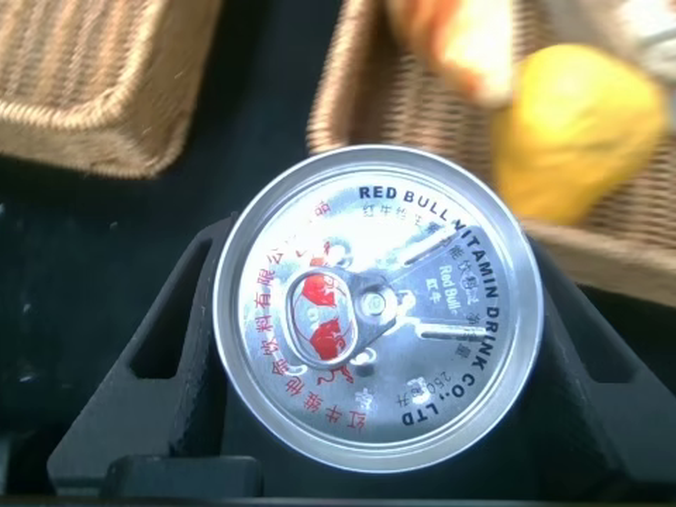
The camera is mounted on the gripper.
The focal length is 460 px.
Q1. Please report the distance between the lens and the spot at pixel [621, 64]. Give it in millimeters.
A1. 191 mm

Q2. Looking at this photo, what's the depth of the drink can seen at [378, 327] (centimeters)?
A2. 9.1 cm

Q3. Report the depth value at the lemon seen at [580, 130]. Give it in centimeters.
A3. 18.5 cm

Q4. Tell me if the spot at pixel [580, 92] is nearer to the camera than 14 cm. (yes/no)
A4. no

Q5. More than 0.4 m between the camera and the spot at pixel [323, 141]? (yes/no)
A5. no

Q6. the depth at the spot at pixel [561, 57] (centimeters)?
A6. 19.2 cm

